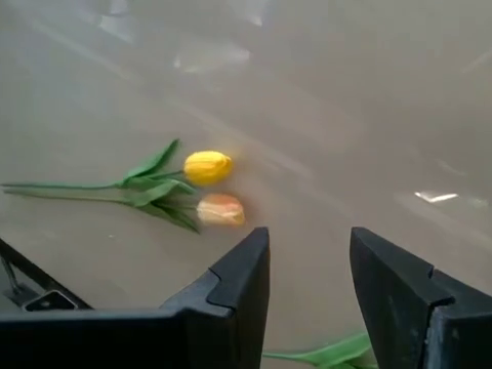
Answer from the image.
(1) In camera terms, the target is the pale orange tulip @ (220, 209): what left/right, up/down and forward/back move should the yellow tulip @ (207, 167) make to get there?
a. right 11 millimeters, down 40 millimeters, forward 9 millimeters
b. right 11 millimeters, up 40 millimeters, forward 9 millimeters
Solution: a
(2) Is the yellow tulip @ (207, 167) slimmer than 23 millimeters?
a. No
b. Yes
Solution: a
(3) Fingers open to 40 millimeters. Is the pale orange tulip @ (220, 209) narrow enough for them?
a. Yes
b. No
Solution: a
